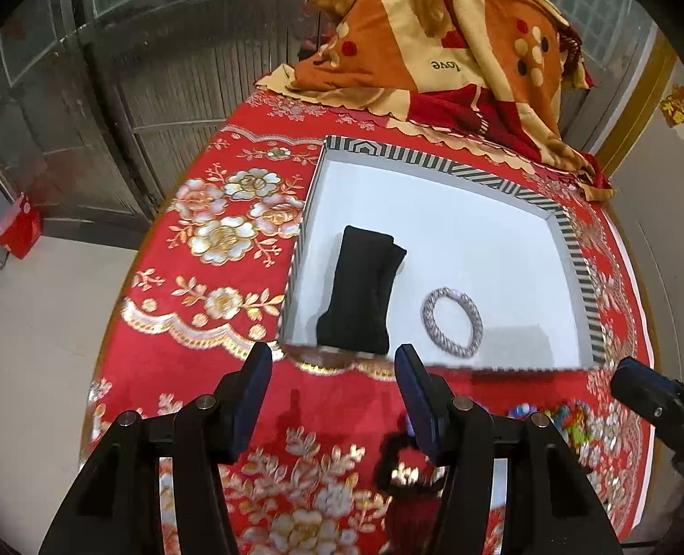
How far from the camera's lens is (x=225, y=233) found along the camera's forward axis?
244 mm

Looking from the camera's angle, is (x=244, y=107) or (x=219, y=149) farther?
(x=244, y=107)

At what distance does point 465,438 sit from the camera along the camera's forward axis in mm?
60

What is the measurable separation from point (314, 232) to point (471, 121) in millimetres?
356

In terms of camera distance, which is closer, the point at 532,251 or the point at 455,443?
the point at 455,443

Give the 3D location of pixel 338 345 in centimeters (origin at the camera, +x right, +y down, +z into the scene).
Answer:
(-0.2, 4.4, 17.3)

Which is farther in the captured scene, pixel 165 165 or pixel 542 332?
pixel 165 165

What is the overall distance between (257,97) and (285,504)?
51.7 cm

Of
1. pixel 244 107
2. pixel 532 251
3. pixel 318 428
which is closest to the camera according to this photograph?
pixel 318 428

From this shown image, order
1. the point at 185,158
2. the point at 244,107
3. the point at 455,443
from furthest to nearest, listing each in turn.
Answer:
the point at 185,158
the point at 244,107
the point at 455,443

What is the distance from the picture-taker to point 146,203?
103.2 cm

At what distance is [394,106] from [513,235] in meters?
0.263

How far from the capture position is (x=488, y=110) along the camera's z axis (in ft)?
1.332

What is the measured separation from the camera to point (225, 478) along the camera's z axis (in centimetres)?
14.7

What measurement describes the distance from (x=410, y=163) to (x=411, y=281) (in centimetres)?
14.7

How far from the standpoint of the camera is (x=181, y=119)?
0.698 m

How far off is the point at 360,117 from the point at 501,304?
1.062ft

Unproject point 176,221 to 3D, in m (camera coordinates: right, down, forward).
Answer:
(-0.161, -0.056, 0.234)

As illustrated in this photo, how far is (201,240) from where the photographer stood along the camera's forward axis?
0.777 feet

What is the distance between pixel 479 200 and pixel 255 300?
28.2 cm

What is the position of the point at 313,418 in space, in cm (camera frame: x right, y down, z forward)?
(-1.9, 10.0, 17.9)

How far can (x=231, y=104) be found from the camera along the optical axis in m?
0.664

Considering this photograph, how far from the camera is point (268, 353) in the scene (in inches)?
4.41
